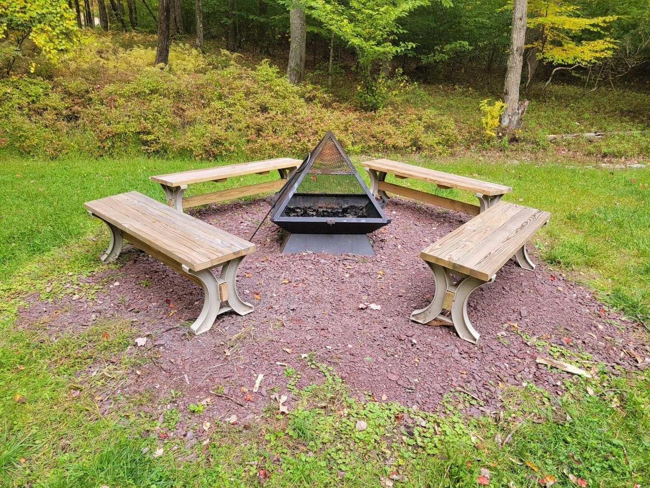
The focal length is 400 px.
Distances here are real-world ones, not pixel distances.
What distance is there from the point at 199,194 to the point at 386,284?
2.60 metres

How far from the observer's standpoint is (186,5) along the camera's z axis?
17234mm

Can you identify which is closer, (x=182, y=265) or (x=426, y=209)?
(x=182, y=265)

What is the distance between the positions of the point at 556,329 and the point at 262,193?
4190 millimetres

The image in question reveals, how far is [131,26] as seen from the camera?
16.7 metres

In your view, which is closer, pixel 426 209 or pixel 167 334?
pixel 167 334

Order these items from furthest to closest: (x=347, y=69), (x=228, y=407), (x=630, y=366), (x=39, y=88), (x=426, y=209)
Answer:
(x=347, y=69), (x=39, y=88), (x=426, y=209), (x=630, y=366), (x=228, y=407)

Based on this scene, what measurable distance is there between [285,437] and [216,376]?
0.61 m

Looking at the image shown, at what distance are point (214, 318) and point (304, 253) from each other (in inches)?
52.8

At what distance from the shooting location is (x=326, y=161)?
13.4ft

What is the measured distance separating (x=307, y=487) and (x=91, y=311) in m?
2.16

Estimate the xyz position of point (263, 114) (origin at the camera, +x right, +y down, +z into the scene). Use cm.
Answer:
(-124, -262, 812)

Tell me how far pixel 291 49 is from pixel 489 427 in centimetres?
1034

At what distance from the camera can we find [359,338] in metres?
2.75

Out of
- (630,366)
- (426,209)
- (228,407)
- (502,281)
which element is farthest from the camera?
(426,209)

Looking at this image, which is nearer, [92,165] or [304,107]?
[92,165]

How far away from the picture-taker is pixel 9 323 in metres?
2.83

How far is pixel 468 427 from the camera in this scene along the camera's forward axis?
6.88 ft

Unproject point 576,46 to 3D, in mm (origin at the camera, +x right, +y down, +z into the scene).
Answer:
(6524, -5108, 10383)

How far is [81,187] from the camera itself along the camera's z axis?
17.6 ft

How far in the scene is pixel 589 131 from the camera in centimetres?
1005

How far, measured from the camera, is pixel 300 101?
8805mm

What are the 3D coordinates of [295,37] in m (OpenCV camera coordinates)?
(-0.76, -5.29, 10.25)
